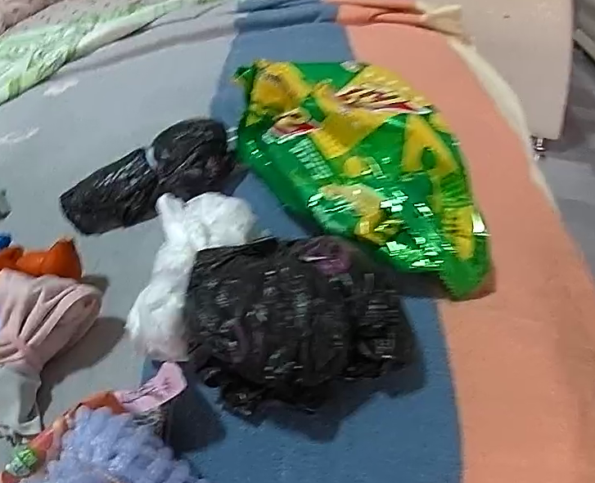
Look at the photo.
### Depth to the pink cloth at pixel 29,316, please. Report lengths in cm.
20.1 centimetres

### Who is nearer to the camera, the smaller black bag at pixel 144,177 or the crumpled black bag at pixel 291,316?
the crumpled black bag

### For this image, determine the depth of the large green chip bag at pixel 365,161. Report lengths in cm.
26.0 centimetres

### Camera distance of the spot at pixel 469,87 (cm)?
41.6 centimetres

